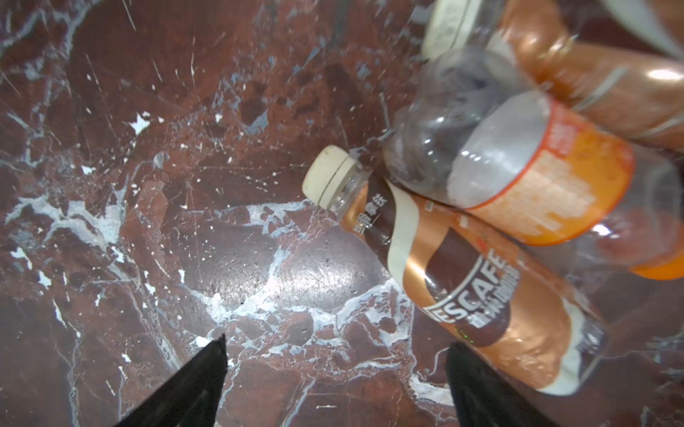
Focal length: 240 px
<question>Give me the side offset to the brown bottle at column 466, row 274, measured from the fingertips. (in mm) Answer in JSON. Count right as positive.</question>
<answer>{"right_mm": 61}</answer>
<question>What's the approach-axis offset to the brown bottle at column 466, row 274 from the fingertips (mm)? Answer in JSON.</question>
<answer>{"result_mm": 26}</answer>
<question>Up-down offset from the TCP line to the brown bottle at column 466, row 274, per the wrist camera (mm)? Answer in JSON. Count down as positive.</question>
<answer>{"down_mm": -15}</answer>
